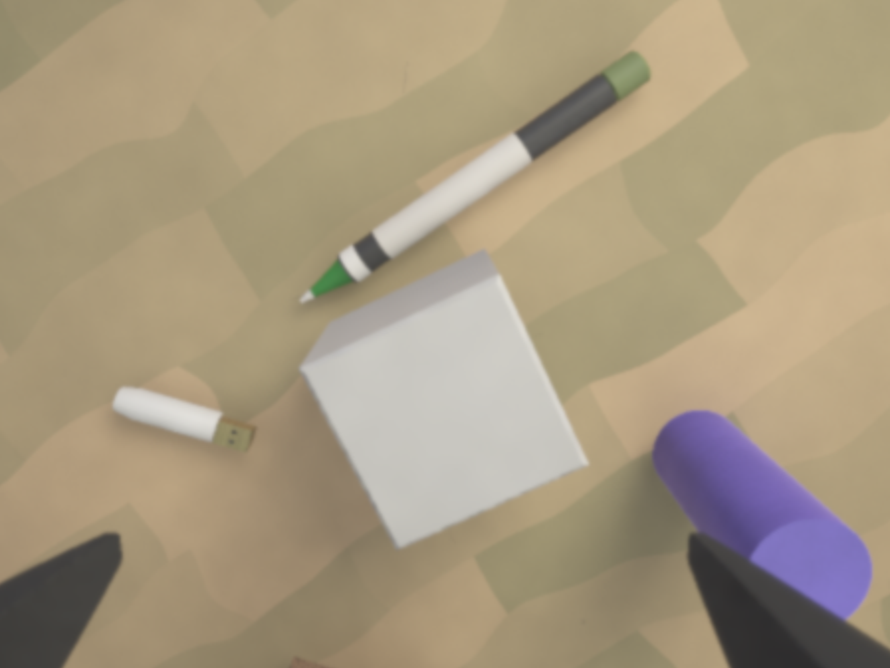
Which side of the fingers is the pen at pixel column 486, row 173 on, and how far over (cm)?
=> right 1.8
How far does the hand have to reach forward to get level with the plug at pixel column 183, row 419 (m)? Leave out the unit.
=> 0.104
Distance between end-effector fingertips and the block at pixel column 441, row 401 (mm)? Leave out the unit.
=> 61
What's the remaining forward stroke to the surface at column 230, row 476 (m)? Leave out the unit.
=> 0.114
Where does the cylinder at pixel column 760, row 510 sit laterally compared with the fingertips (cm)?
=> right 8.6
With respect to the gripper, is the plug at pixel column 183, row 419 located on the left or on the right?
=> left
